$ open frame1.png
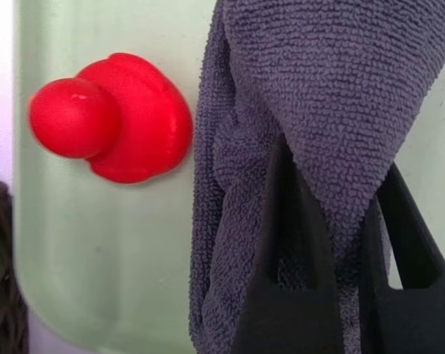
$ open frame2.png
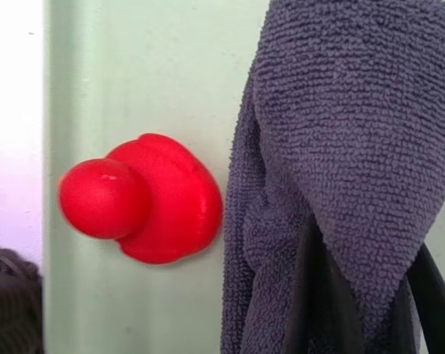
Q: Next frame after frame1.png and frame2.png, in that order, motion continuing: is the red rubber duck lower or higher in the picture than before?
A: lower
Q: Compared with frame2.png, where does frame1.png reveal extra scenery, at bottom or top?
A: bottom
